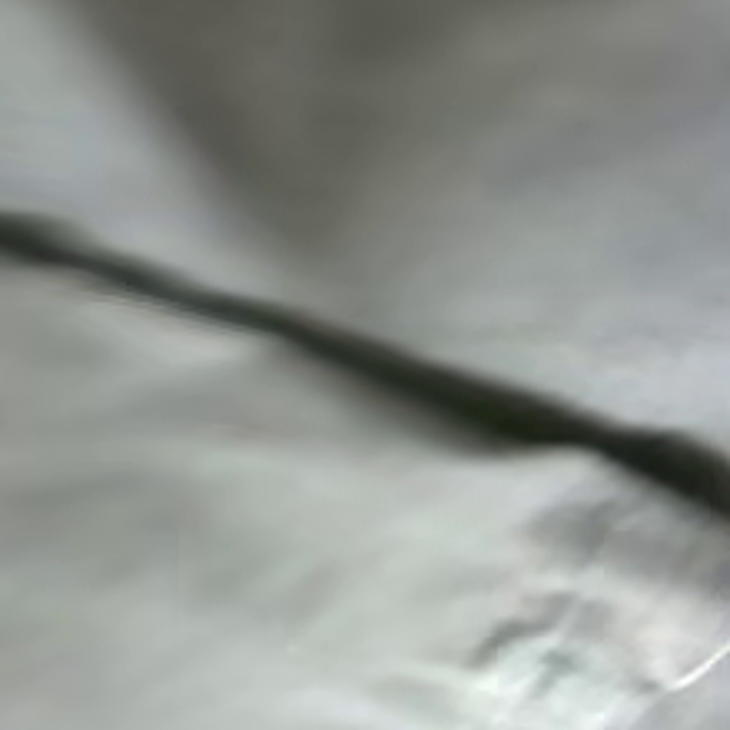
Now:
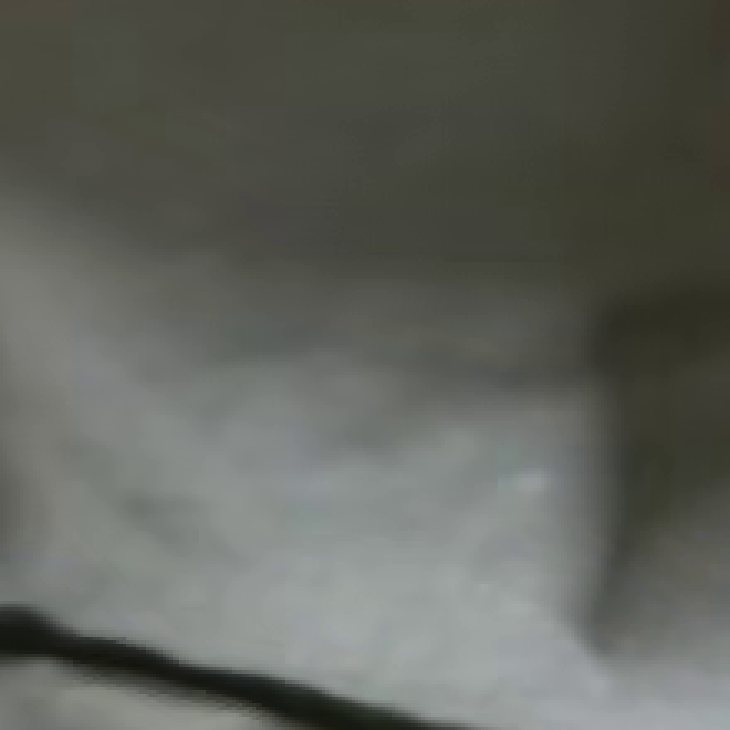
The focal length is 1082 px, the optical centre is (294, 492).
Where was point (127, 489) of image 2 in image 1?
[160, 76]
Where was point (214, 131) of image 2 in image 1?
out of view
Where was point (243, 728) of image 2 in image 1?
[254, 353]
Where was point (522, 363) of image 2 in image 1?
out of view
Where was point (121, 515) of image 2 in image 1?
[151, 107]
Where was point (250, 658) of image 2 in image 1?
[266, 273]
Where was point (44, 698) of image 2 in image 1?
[58, 311]
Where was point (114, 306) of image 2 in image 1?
out of view
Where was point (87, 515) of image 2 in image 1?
[117, 105]
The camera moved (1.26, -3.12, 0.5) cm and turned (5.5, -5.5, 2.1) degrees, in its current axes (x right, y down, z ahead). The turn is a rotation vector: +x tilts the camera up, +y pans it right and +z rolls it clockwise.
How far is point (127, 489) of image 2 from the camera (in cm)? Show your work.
Same point in image 1: (160, 76)
Lens distortion: small
Without the rotation = (160, 76) rotated by (-5.5, 5.5, -2.1) degrees = (254, 197)
Parallax in y = 197 - 489 = -292 px
Pixels from centre = 197 - 492 = -295 px
Depth = (focal length · move down - pixels from centre · move ahead) / parallax = (1082 · (-3.12) - (-295) · 0.5) / (-292) = (-3375.84 - (-147.5)) / (-292) = -3228.34 / (-292) = 11.1 cm
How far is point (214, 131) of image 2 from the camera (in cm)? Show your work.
Same point in image 1: out of view, so can't triangulate
Depth by eye ≈ 9.3 cm
